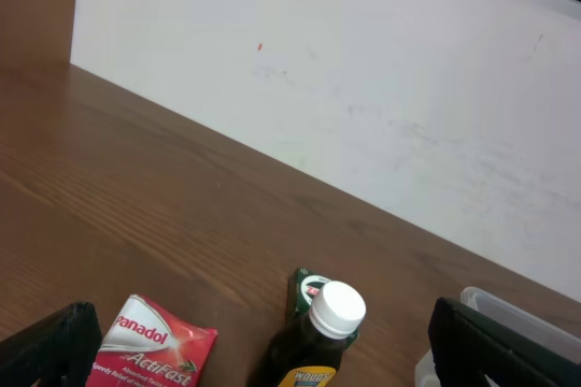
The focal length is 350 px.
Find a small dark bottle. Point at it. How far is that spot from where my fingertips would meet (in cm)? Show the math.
Where the fingertips would meet: pixel (253, 318), depth ≈ 9.5 cm
Small dark bottle: pixel (302, 356), depth ≈ 21.6 cm
Forward = object depth - fingertip depth = 21.6 - 9.5 = 12.1 cm
Right of the fingertips ≈ 3.0 cm
Down from the fingertips ≈ 6.7 cm
Straight-line distance = √(forward² + right² + down²) = √(12.1² + 3.0² + 6.7²) = 14.2 cm
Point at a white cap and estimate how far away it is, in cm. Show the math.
Position in the image: (338, 307)
Edge pixels: (320, 332), (353, 288)
Size in pixels = √((353 - 320)² + (332 - 288)²) = 55 px
Physical size ≈ 3.4 cm
Distance = focal length · physical size / size in pixels = 350 · 3.4 / 55 = 21.6 cm
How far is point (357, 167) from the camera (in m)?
0.593
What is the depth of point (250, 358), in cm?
28.2
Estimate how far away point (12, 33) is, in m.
0.542
